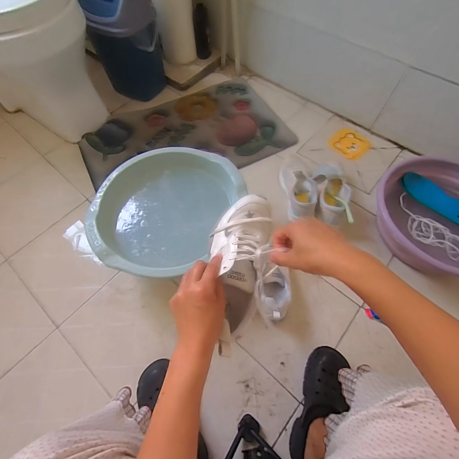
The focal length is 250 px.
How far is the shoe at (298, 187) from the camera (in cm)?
82.9
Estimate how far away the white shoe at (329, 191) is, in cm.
80.8
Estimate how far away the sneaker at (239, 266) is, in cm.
41.6
